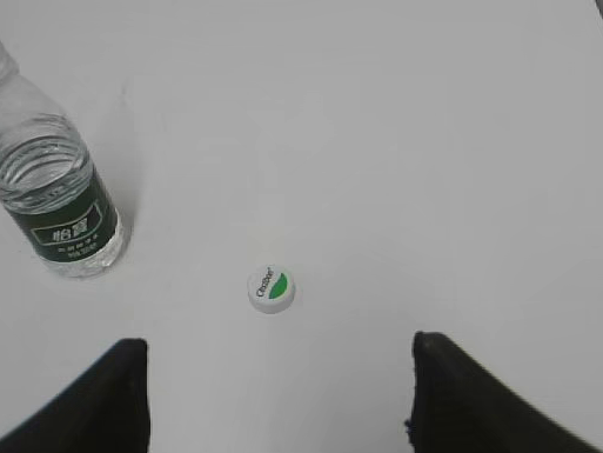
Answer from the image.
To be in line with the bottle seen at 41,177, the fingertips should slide 5.0 inches to the left.
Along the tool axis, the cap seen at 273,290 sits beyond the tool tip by 9.1 inches.
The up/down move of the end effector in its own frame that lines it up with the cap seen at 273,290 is 3.8 inches down.
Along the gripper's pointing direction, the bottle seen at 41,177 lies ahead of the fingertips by 8.4 inches.
